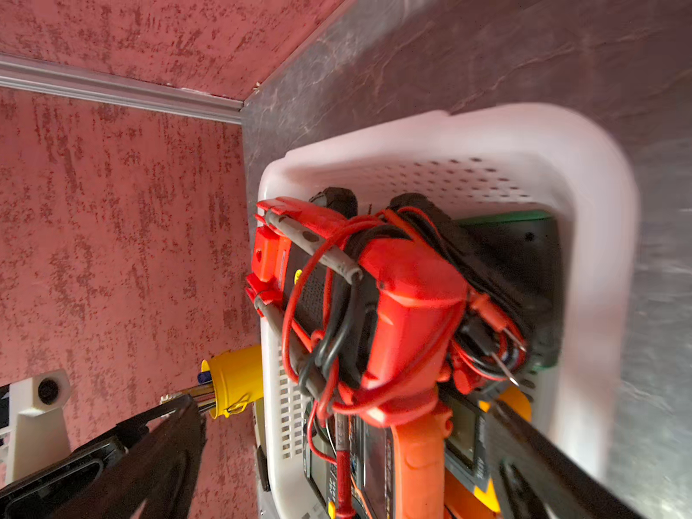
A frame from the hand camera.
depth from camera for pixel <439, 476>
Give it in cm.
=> Pixel <439, 476> is at a depth of 15.1 centimeters.
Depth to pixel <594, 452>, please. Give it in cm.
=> Seen from the camera, pixel <594, 452> lies at a depth of 9.4 centimeters.
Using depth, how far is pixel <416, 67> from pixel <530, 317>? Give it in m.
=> Measured point to point, pixel <416, 67> and pixel <530, 317> are 0.210 meters apart.
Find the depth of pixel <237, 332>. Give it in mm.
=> The z-distance from the camera to pixel <237, 332> is 658 millimeters.
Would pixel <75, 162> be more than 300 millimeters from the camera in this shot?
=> yes
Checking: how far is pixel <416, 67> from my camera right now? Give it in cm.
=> The distance from the camera to pixel <416, 67> is 24.8 centimeters.
